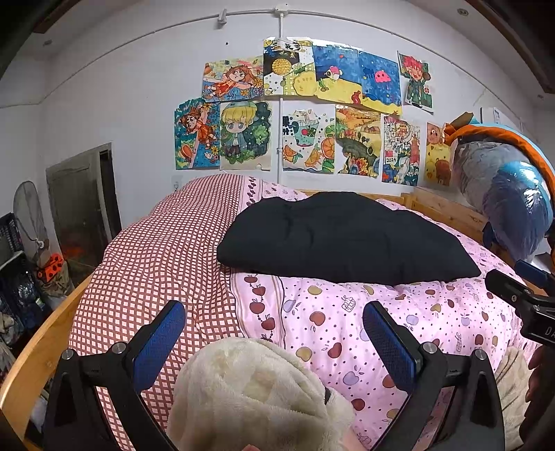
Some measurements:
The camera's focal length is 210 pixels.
Of point (423, 220) and point (144, 119), the more remote from the camera is point (144, 119).
Looking at point (173, 197) and point (356, 218), the camera sits closer to point (356, 218).
Relative to the camera, point (275, 326) sits at a depth of 10 in.
Seen from the camera, point (352, 267) lies at a depth of 12 in.
